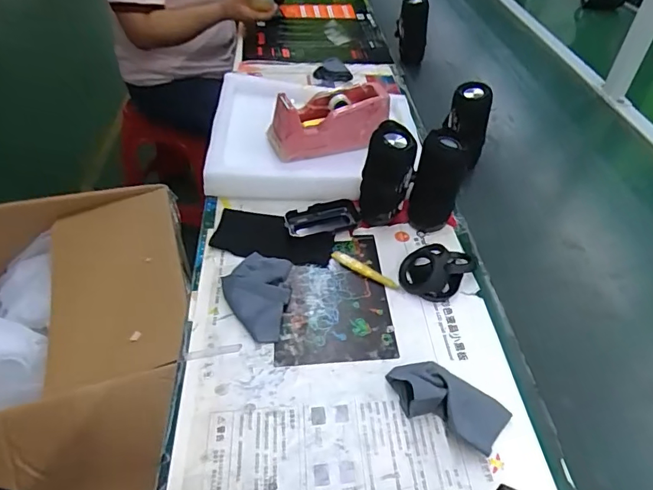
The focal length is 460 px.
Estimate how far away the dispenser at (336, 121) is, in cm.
78.1
